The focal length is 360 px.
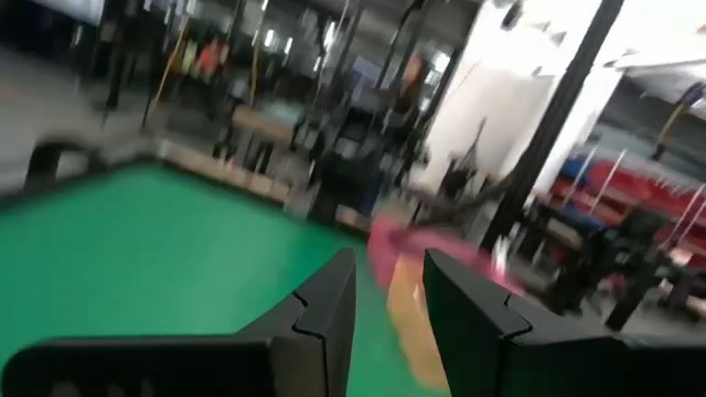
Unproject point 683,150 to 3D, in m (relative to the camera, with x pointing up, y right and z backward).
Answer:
(0.617, 3.917, -4.239)

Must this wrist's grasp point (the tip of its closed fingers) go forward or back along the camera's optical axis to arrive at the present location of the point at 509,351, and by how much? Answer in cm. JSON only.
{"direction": "back", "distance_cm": 5.2}

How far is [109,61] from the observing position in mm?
4190

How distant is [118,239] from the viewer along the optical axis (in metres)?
0.420

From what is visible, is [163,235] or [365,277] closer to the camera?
[163,235]

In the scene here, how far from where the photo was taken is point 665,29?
10.142ft

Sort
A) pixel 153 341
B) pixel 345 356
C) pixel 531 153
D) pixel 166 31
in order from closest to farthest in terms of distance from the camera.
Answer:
pixel 153 341 → pixel 345 356 → pixel 531 153 → pixel 166 31

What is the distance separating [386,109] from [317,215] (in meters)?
0.261

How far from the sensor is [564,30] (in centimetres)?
413.2

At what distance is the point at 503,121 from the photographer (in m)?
4.509

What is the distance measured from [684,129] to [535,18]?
2.199 metres

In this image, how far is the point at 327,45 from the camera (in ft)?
14.220

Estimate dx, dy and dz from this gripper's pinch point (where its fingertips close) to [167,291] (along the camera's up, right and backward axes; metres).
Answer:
(-0.074, -0.206, -0.258)

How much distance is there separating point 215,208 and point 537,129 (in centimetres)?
62.5

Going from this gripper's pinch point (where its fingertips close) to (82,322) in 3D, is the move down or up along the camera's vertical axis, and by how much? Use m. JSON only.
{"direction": "down", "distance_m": 0.080}

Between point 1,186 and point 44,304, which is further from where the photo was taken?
point 1,186

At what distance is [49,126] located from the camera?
2.814 metres

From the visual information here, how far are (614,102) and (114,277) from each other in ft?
17.340

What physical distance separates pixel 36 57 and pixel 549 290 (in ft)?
18.748

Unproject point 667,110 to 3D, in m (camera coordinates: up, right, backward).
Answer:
(1.073, 3.664, -4.161)

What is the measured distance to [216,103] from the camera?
13.650 ft

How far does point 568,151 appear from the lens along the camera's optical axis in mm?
4444

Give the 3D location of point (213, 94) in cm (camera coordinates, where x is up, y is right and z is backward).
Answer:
(124.8, -165.9, -412.2)

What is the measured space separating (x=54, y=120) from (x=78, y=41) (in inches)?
71.33

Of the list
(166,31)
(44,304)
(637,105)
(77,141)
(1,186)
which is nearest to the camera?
(44,304)

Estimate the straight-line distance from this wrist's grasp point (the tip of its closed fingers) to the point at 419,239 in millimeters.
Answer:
637

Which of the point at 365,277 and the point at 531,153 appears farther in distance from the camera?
the point at 531,153
